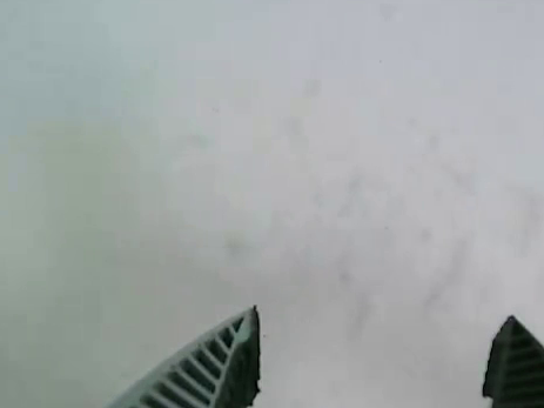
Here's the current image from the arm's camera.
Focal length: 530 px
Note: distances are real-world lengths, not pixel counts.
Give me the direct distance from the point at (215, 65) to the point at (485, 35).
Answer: approx. 3.9 inches
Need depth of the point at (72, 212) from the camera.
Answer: approx. 7.4 inches
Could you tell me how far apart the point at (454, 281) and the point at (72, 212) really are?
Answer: approx. 5.2 inches
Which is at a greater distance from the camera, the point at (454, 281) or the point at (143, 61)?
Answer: the point at (143, 61)
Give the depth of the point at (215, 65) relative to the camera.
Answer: approx. 8.0 inches
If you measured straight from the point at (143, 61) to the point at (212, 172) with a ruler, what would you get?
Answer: approx. 2.1 inches
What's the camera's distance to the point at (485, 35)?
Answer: approx. 7.7 inches
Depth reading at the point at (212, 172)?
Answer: approx. 7.5 inches
